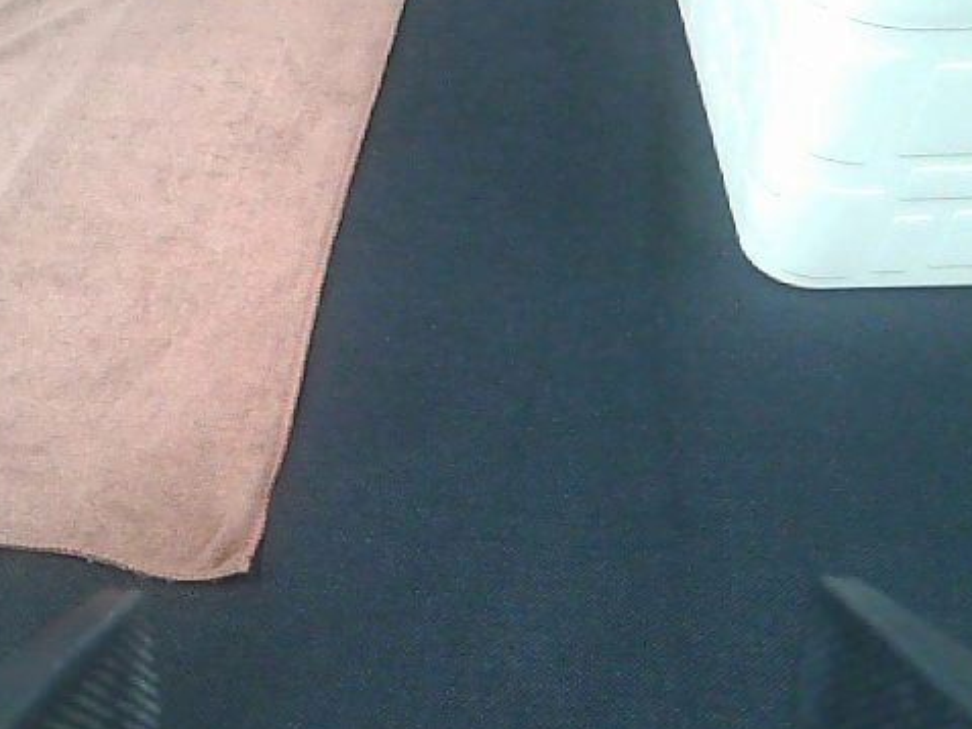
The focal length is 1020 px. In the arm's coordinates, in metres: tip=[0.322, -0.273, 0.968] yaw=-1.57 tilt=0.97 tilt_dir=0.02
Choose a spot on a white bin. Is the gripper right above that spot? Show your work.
White bin: pixel (911, 98)
Going straight down, the gripper lands: below the image
Error right in the image: about 0.169 m
Error up in the image: about 0.270 m
Image right, in the arm's axes = (cos(yaw), sin(yaw)) = (cos(-1.57), sin(-1.57)) = (0.001, -1.000)
Image up, in the arm's axes = (-sin(yaw), cos(yaw)) = (1.000, 0.001)
Move = error right * image right + error up * image up = 0.169 * (0.001, -1.000) + 0.270 * (1.000, 0.001) = (0.270, -0.169) m
Goal = tip + move = (0.322, -0.273) + (0.270, -0.169) = (0.592, -0.442) m
Length of the move = sqrt(0.270^2 + (-0.169)^2) = 0.319 m
Lined up (within 0.02 m)? 0.319 >= 0.02, so no
